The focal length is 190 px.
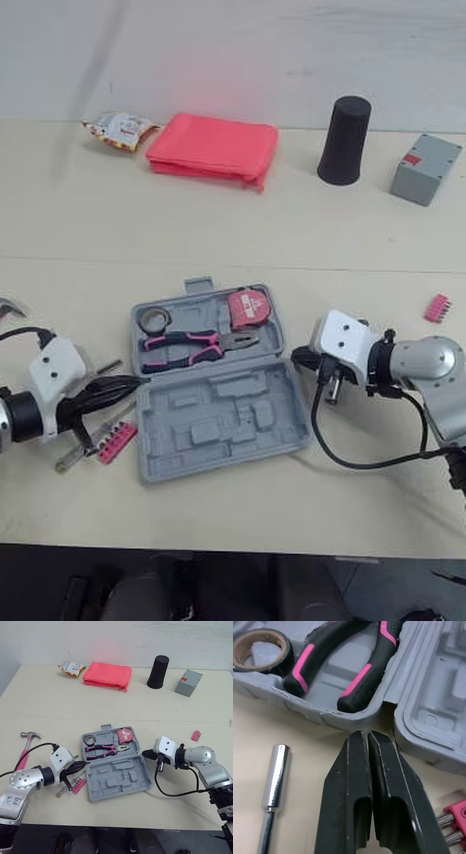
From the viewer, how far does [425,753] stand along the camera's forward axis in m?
0.09

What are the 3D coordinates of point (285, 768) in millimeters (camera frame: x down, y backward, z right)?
(17, -105, -34)

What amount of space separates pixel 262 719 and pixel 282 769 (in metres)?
0.04

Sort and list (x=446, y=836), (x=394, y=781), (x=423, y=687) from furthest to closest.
1. (x=423, y=687)
2. (x=446, y=836)
3. (x=394, y=781)

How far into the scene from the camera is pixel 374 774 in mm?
70

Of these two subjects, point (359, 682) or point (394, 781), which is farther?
point (359, 682)

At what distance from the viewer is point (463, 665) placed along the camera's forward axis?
0.400 feet

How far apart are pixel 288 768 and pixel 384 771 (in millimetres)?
63

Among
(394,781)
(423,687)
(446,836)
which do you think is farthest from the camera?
(423,687)

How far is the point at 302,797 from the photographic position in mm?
99

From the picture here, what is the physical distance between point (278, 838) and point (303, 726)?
0.06 m

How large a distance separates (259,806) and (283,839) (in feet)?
0.07

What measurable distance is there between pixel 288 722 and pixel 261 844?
0.217 feet

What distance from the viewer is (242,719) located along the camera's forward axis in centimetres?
12.3

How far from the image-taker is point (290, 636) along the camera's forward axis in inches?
5.31

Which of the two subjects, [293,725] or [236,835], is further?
[293,725]

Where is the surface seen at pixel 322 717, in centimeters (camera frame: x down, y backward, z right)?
(-1.0, -9.9, -1.4)

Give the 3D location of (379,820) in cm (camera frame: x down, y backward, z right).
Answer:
(2.8, -6.2, 1.0)

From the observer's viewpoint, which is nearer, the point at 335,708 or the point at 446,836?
the point at 446,836

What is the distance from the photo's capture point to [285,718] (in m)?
0.12

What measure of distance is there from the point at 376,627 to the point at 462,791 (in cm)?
12.6

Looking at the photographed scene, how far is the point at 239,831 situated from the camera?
0.09 metres

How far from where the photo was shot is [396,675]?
105 millimetres
